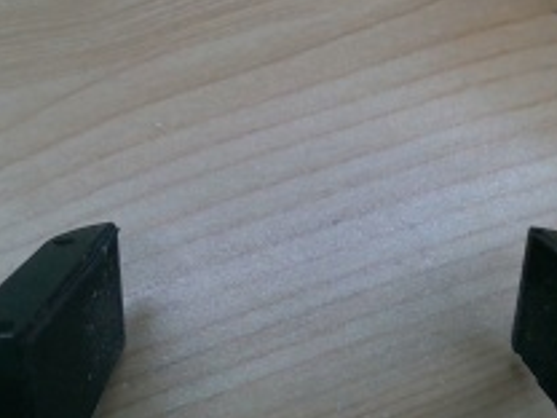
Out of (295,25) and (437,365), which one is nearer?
(437,365)

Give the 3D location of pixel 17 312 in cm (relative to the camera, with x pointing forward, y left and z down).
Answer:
(6.5, 3.0, 1.2)

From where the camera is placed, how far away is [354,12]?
146 millimetres

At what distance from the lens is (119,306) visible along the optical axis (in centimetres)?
9.7

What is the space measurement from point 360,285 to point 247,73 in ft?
0.185

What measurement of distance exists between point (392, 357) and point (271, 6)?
90 mm

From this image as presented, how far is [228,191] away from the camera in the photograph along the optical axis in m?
0.120

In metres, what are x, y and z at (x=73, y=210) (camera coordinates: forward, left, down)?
(0.116, 0.041, 0.000)

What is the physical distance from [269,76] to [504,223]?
61mm

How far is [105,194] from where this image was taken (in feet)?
0.387

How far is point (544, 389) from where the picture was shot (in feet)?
0.316

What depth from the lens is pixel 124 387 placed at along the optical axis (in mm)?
100

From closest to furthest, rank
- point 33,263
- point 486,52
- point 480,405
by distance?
point 33,263
point 480,405
point 486,52

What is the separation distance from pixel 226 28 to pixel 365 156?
4.8 cm

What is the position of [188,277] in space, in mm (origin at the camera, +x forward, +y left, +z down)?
(110, 17, 13)

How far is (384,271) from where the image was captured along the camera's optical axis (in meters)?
0.113

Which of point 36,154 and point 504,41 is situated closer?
point 36,154

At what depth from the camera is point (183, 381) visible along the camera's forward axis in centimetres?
10.1

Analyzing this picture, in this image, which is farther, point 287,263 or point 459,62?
point 459,62

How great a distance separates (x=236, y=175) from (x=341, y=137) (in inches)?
0.96

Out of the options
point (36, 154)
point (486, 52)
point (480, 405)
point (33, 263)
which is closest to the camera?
point (33, 263)

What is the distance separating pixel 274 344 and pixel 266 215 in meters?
0.026

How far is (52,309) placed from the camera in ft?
0.220
